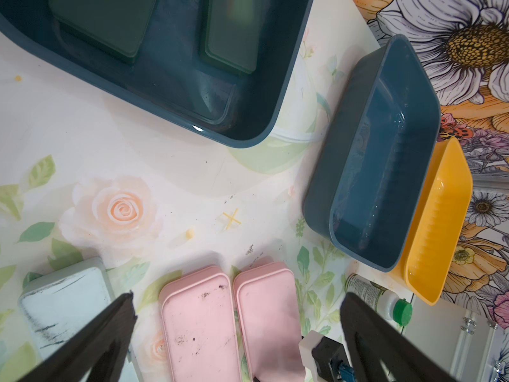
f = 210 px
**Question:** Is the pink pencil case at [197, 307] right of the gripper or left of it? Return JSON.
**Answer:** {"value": "left"}

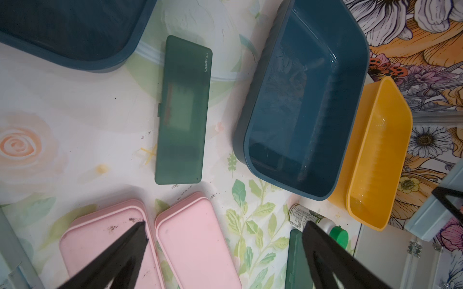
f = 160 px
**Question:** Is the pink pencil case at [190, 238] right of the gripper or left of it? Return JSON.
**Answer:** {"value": "left"}

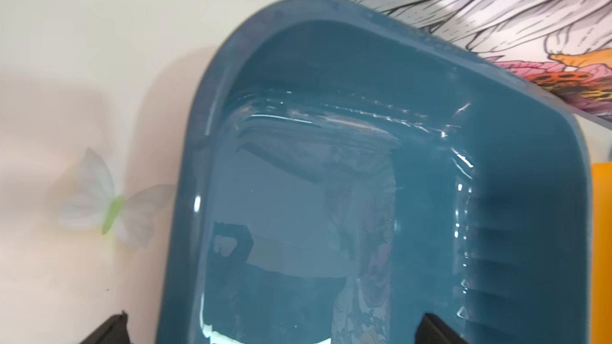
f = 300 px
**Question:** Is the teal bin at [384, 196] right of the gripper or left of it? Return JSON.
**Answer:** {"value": "right"}

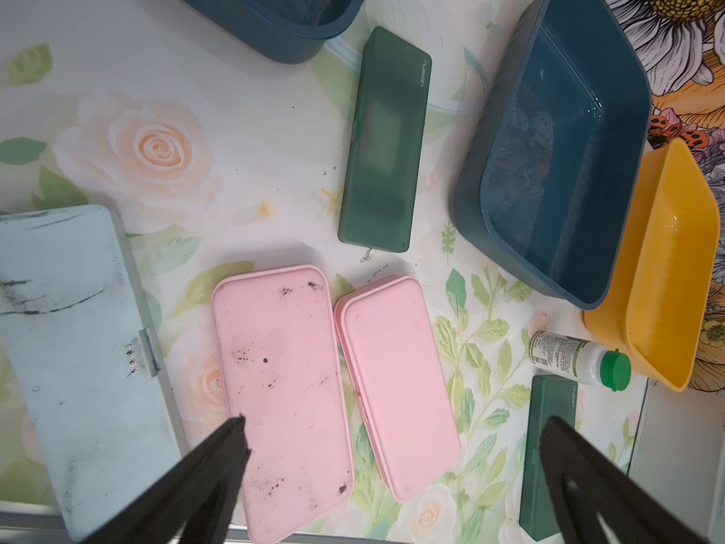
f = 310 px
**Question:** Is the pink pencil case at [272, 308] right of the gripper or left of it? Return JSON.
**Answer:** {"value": "left"}

